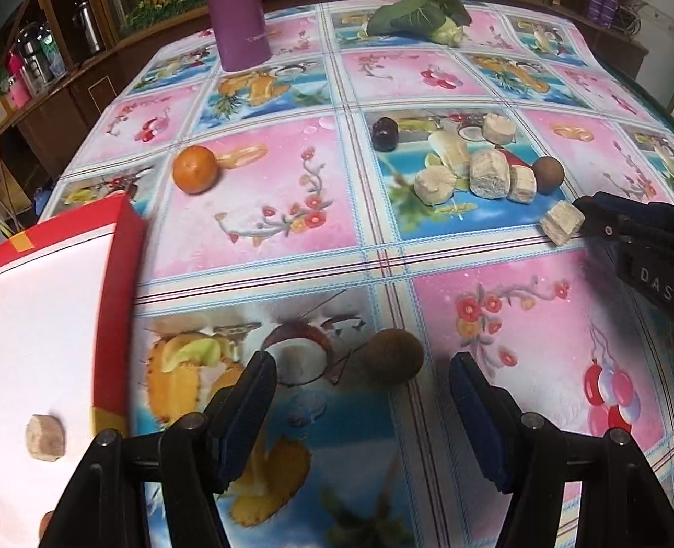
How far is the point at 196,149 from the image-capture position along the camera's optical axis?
0.607 ft

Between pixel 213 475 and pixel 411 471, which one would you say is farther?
pixel 411 471

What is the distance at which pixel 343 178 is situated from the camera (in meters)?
0.192

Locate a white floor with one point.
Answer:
(48, 310)

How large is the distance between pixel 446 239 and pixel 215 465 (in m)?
0.146

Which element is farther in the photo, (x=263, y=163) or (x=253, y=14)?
(x=253, y=14)

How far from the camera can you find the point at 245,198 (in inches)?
7.53

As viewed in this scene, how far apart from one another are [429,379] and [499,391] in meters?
0.044

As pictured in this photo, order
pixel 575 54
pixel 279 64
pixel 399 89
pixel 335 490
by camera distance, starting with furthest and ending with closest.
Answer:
pixel 575 54
pixel 279 64
pixel 399 89
pixel 335 490

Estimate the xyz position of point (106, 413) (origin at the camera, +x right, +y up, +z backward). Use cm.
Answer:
(-10.3, -6.1, -10.5)

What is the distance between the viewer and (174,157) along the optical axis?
22.7 centimetres

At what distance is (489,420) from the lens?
7.3 centimetres

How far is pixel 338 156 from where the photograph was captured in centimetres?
20.3

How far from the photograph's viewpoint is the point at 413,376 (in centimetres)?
11.5

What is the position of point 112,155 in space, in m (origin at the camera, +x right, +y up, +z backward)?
(-0.223, 0.114, -0.244)

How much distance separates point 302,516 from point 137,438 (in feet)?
0.233

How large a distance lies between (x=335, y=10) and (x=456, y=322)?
0.479 meters

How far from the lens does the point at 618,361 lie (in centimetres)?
11.3
